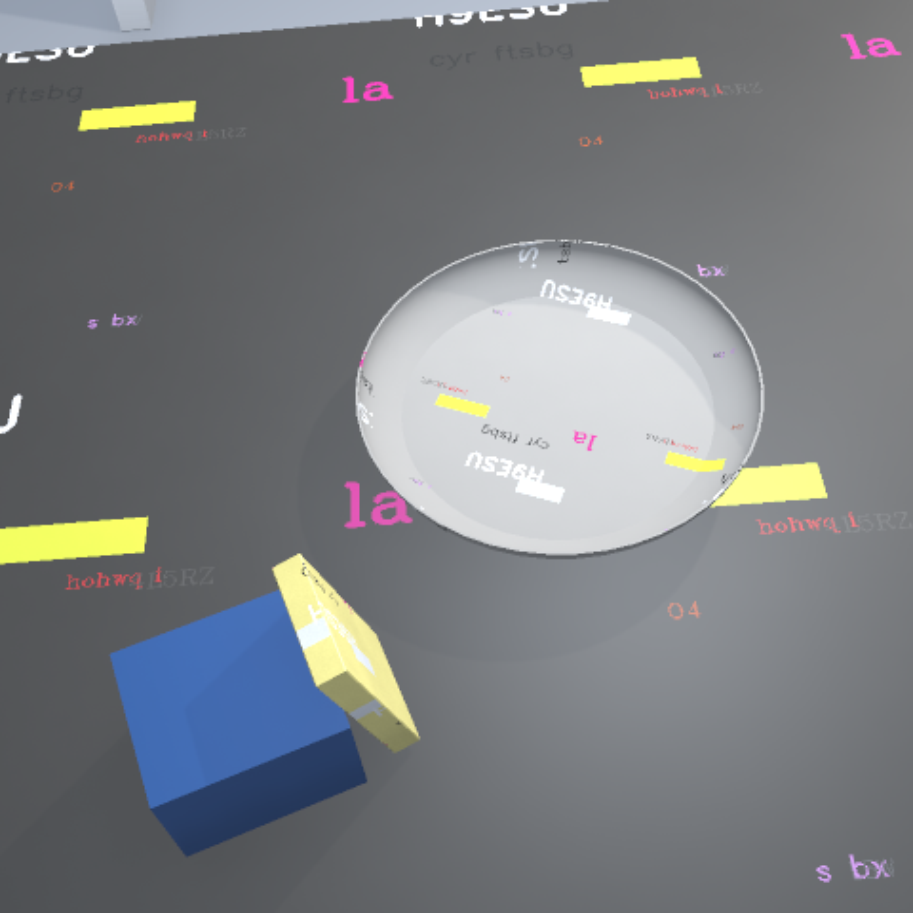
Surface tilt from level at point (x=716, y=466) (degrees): 33°
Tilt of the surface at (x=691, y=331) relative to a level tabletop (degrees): 33°
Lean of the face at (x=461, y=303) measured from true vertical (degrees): 56°
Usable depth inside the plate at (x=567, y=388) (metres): 0.020m
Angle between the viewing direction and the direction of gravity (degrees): 36°
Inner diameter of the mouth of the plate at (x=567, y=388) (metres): 0.181m
